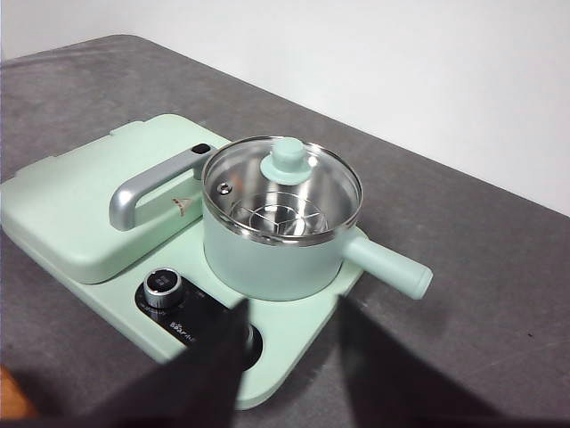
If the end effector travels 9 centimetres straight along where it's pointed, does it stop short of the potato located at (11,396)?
Yes.
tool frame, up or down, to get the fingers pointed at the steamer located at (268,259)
Down.
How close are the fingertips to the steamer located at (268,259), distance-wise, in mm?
227 millimetres.
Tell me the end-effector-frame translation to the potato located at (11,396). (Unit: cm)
Left 21.4 centimetres / down 16.7 centimetres / forward 12.8 centimetres.
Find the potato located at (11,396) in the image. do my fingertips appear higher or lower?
Higher.
